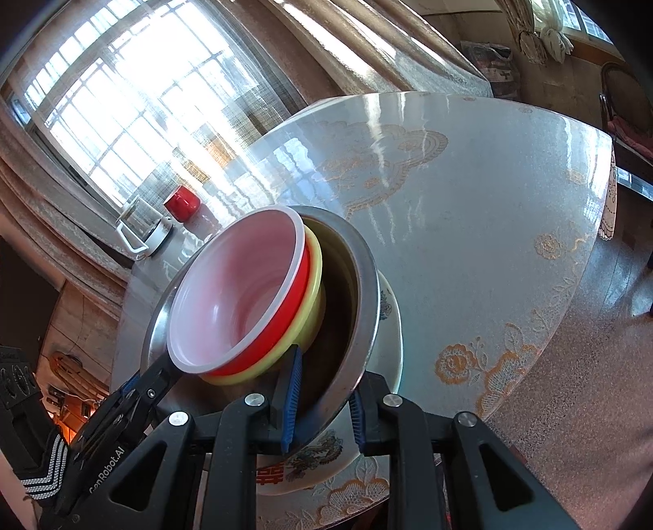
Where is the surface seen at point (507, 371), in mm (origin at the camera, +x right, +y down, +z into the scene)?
(114, 53, 115)

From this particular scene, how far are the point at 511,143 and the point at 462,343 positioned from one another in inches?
10.57

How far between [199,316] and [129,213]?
645 millimetres

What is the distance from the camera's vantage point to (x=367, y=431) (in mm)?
66

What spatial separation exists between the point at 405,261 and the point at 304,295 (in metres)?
0.12

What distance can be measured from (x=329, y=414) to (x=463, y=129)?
0.38 m

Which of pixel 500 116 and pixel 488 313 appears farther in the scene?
pixel 500 116

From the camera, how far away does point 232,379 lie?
0.11 meters

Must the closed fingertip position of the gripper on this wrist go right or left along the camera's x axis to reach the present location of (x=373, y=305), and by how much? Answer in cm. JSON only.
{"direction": "right", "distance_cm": 2.1}

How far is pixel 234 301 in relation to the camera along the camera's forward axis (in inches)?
7.07

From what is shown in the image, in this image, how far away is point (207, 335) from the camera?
0.523 feet

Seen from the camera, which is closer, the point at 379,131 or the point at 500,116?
the point at 500,116

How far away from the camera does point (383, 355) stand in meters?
0.13

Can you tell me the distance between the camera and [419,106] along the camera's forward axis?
366 millimetres

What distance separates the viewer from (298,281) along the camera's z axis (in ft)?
0.36

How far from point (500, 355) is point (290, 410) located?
131 mm

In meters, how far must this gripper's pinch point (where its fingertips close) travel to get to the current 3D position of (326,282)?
0.04

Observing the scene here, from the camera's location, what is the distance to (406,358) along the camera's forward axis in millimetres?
155

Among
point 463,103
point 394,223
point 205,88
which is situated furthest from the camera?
point 205,88

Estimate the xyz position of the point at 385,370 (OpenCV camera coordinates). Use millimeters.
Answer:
(33, 44, 120)

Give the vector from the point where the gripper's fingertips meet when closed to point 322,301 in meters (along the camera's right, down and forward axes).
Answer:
(0.000, -0.027, 0.004)

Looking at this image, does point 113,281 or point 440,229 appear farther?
point 113,281

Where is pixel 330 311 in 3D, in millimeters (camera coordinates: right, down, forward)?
(5, 15, 134)

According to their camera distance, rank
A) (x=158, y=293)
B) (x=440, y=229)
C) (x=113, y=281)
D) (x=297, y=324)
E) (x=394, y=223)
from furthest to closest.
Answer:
(x=113, y=281), (x=158, y=293), (x=394, y=223), (x=440, y=229), (x=297, y=324)

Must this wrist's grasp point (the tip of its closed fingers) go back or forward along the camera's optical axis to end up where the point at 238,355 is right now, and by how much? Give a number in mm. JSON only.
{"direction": "back", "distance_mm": 28}

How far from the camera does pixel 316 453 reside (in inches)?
4.44
